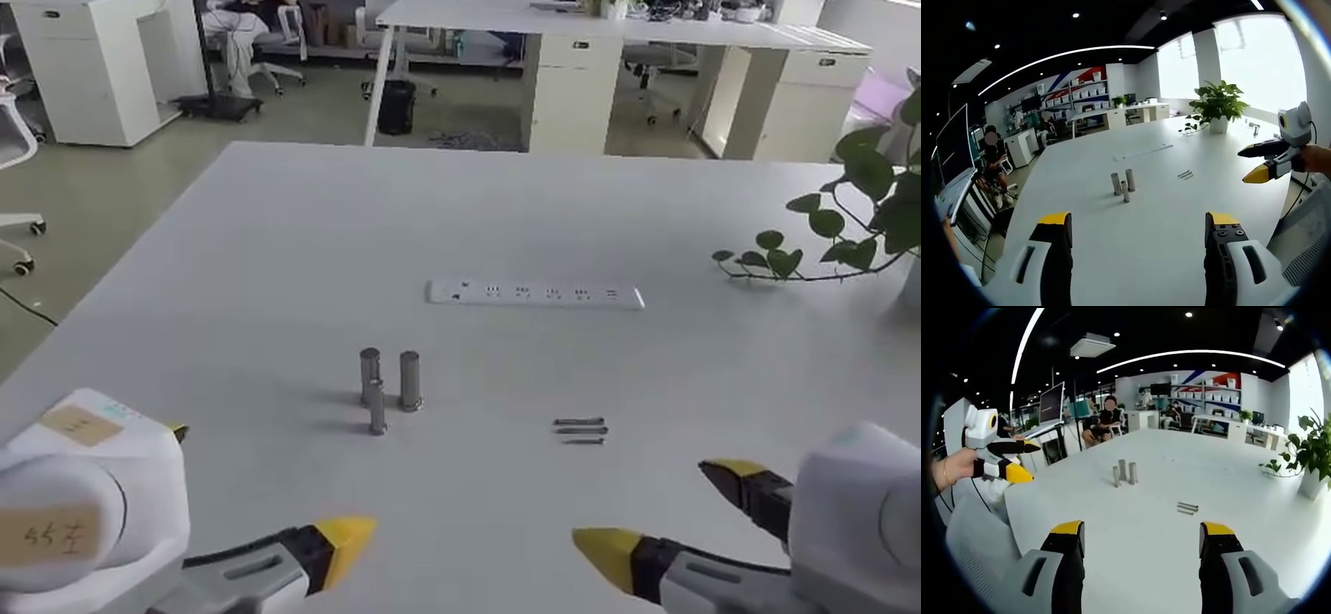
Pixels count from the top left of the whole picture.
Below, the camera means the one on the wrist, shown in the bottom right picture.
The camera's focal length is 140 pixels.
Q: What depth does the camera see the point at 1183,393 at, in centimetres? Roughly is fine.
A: approx. 449cm
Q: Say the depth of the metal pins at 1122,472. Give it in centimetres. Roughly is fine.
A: approx. 42cm
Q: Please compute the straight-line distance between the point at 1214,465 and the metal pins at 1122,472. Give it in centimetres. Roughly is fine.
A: approx. 37cm
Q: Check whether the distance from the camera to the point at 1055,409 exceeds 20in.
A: yes
